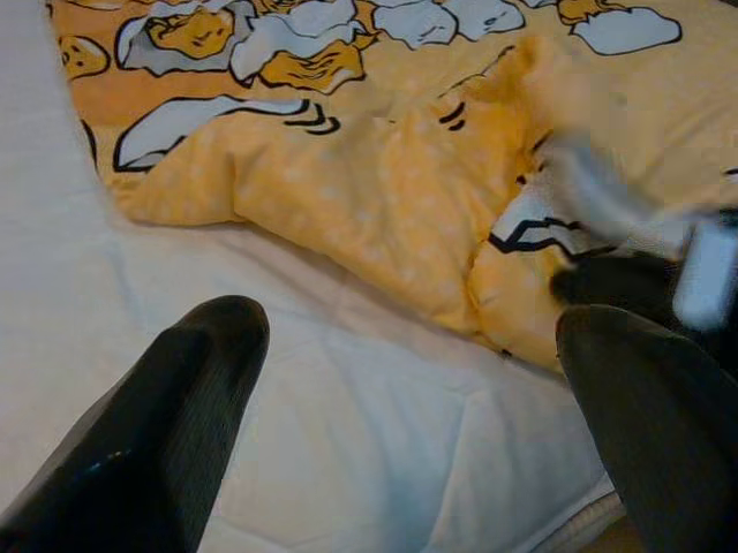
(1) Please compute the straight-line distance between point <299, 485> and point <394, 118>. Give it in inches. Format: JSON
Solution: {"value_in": 12.6}
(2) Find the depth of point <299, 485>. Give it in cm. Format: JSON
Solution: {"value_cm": 25.3}
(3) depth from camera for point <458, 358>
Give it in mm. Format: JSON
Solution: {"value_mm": 291}
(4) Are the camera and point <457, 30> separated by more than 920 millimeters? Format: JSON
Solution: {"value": false}
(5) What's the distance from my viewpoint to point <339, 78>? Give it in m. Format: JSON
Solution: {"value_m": 0.476}
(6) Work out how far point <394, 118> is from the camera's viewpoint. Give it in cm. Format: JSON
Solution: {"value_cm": 43.2}
